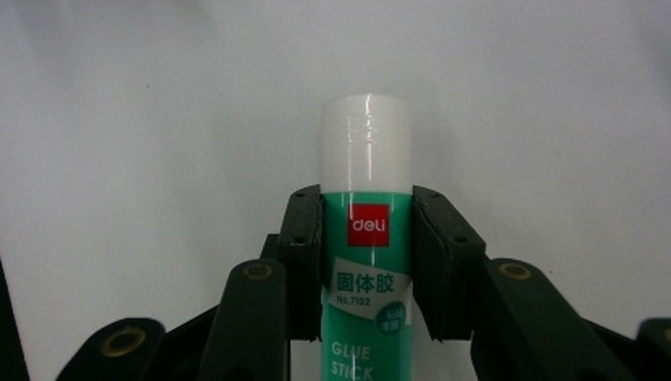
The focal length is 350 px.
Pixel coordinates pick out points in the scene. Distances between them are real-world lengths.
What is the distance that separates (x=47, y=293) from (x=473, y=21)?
18.1cm

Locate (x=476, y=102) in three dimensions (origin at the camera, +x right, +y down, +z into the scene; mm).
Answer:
(48, -30, 120)

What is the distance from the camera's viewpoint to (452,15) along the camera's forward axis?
0.124 metres

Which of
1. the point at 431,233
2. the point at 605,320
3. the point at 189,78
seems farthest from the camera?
the point at 189,78

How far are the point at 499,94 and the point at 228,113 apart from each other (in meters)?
0.095

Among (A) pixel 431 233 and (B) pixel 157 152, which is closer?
(A) pixel 431 233

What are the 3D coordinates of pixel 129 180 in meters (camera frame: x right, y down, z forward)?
(-0.076, -0.004, 0.128)

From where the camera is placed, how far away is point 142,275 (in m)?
0.124

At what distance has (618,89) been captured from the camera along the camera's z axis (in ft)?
0.380

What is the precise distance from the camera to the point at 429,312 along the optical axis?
7.3 centimetres

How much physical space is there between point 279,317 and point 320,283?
2.2 centimetres

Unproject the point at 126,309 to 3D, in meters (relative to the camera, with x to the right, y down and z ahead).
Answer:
(-0.074, 0.042, 0.123)

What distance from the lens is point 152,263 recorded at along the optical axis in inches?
4.87

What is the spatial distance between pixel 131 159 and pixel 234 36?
0.060m

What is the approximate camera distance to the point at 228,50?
131 millimetres

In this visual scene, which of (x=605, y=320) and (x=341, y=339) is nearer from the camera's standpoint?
(x=341, y=339)

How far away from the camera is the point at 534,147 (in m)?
0.116

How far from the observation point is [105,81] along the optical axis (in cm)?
13.4

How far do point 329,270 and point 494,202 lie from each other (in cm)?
6.8

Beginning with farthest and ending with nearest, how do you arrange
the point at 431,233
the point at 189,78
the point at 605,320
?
1. the point at 189,78
2. the point at 605,320
3. the point at 431,233

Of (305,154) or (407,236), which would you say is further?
(305,154)

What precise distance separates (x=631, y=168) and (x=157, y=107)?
16.5 cm

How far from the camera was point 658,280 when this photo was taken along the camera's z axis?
0.357ft
